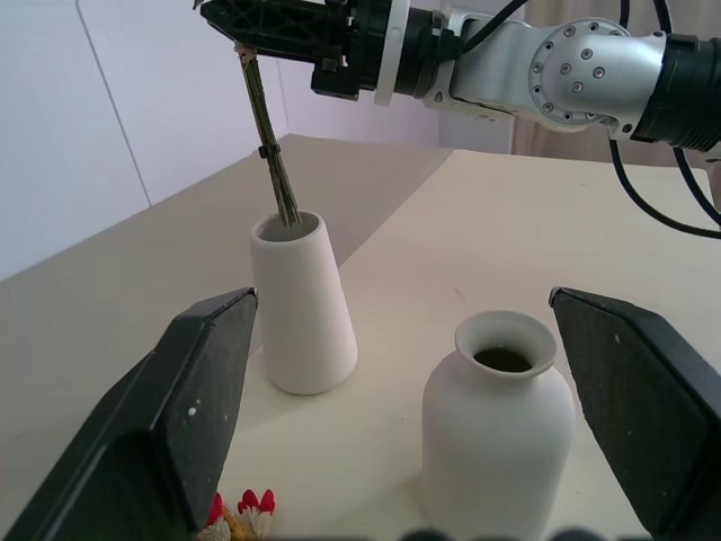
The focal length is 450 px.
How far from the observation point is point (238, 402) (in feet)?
0.29

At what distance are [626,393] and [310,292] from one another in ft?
0.88

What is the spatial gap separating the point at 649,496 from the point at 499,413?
14.0cm

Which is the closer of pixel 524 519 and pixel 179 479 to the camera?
pixel 179 479

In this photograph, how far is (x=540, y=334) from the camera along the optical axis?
0.708ft

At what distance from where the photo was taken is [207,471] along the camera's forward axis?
0.07 m

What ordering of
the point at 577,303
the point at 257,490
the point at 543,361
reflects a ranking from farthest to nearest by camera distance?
the point at 257,490 > the point at 543,361 > the point at 577,303

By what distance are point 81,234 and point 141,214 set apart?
10.1cm

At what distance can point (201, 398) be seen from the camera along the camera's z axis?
0.07 m

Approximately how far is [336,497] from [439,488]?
0.09m

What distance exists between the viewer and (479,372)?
206 mm

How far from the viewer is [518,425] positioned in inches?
8.12

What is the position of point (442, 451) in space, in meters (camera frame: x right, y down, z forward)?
(0.042, 0.091, 0.226)

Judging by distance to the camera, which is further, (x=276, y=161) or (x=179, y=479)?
(x=276, y=161)

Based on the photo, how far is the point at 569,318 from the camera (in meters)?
0.09

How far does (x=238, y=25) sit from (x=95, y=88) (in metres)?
0.53

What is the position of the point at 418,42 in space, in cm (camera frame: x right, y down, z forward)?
(3.1, -12.6, 23.7)

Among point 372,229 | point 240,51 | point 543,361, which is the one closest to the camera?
point 543,361

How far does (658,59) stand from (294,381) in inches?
12.67

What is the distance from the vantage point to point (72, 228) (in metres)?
0.64

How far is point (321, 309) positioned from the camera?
0.34 metres

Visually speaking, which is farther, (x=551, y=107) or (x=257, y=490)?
(x=257, y=490)

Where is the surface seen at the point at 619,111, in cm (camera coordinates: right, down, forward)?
(13.8, -8.7, 23.3)
